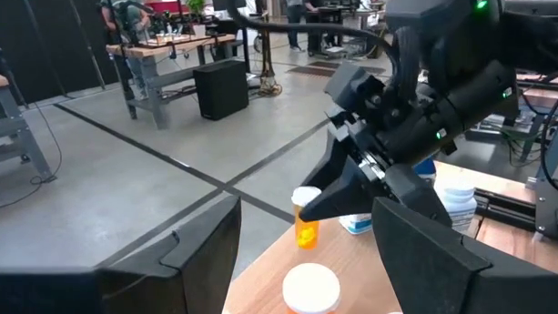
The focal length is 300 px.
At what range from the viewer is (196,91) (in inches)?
135.44

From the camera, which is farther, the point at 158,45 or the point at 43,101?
the point at 43,101

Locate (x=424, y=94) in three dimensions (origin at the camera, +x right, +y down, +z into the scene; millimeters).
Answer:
(119, -51, 236)

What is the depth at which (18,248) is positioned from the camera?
173.4 cm

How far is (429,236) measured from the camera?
0.238 feet

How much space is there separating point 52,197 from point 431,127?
266.6 cm

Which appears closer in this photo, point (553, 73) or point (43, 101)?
point (553, 73)

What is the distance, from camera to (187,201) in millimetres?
2083

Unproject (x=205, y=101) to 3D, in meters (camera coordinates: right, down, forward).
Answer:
(-0.841, -0.634, 3.397)

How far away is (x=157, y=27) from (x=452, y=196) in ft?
12.64

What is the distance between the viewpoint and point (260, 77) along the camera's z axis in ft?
14.14

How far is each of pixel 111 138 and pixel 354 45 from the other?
4.55m

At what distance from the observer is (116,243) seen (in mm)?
1743

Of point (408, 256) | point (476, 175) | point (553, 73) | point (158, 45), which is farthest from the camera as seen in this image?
point (158, 45)

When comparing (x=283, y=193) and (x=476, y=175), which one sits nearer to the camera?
(x=476, y=175)

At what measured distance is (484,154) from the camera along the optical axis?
7.549ft

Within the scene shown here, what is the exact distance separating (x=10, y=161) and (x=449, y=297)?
362.1cm

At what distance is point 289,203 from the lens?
2.01m

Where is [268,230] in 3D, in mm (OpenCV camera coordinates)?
(-66, 448, 1791)

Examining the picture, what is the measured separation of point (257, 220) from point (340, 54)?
4668 mm

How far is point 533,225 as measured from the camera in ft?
1.78

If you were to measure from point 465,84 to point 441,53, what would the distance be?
0.03m

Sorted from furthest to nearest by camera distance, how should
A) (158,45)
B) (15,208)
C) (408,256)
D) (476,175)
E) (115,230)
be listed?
(158,45) → (15,208) → (115,230) → (476,175) → (408,256)
